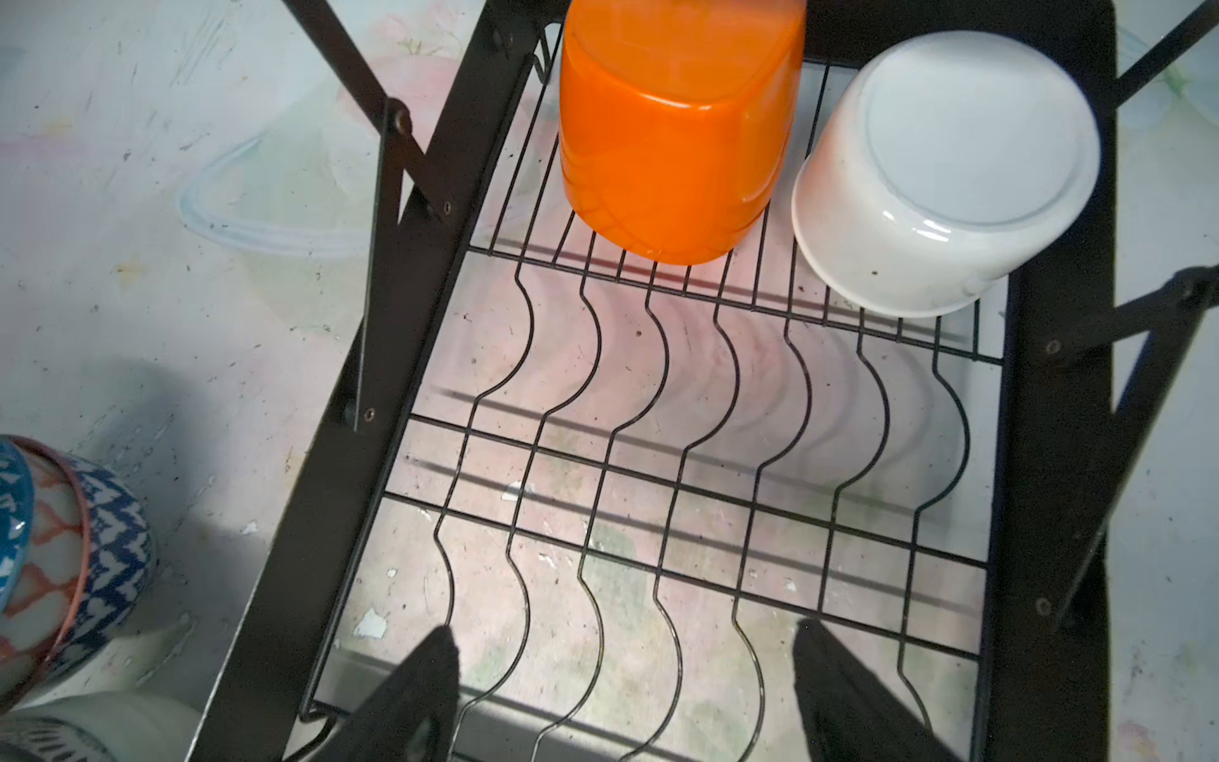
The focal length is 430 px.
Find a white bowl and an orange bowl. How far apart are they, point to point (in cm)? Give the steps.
White bowl: at (946, 178), depth ≈ 16.7 cm
Orange bowl: at (679, 80), depth ≈ 15.8 cm
Offset across the image ≈ 10.9 cm
Depth offset = 16.7 − 15.8 = 0.9 cm
Total distance = √(offset across the image² + depth offset²) = √(10.9² + 0.9²) = 10.9 cm
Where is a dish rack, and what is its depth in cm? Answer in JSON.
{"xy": [708, 456], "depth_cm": 21.8}
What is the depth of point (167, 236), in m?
0.29
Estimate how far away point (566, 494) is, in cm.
22.1
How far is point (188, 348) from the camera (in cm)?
26.6
